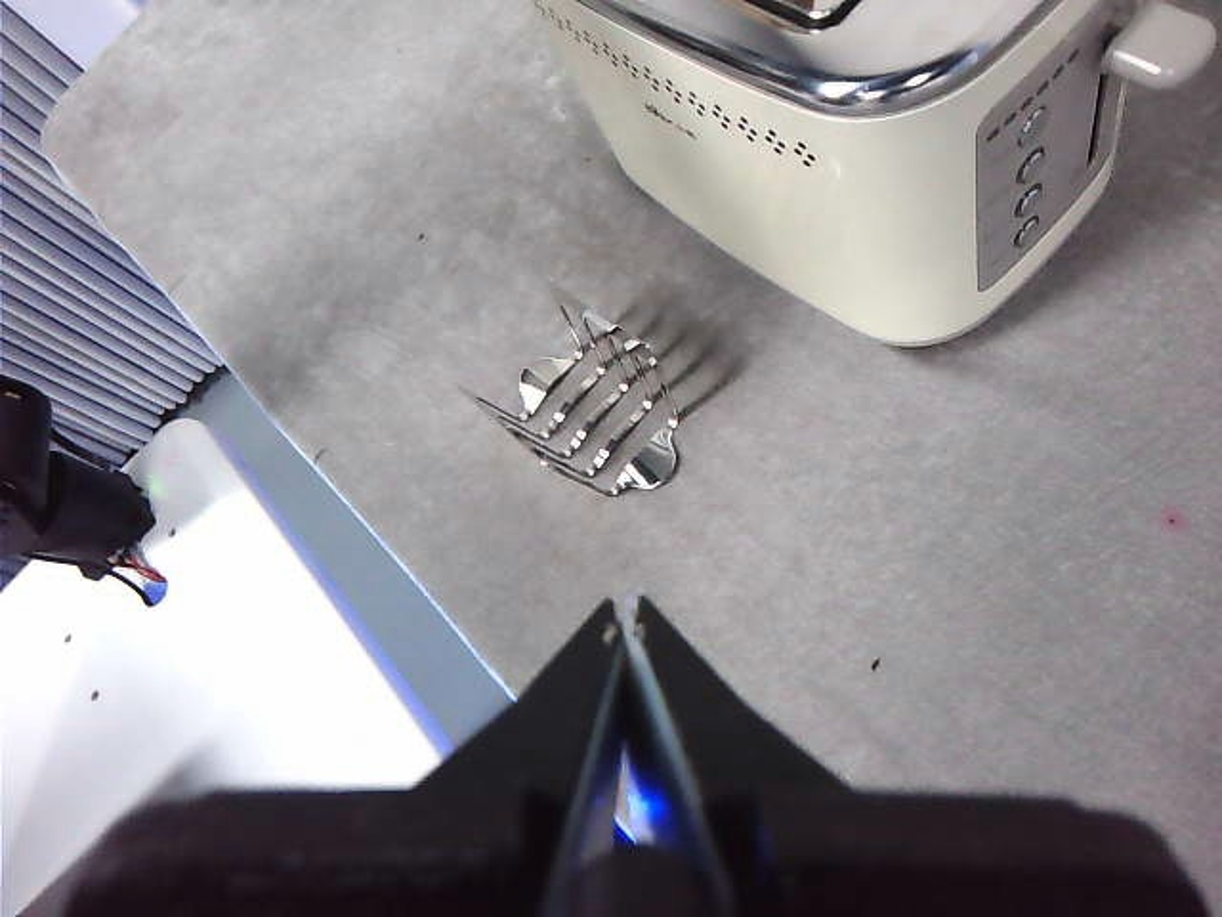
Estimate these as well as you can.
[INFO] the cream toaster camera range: 29.0 cm
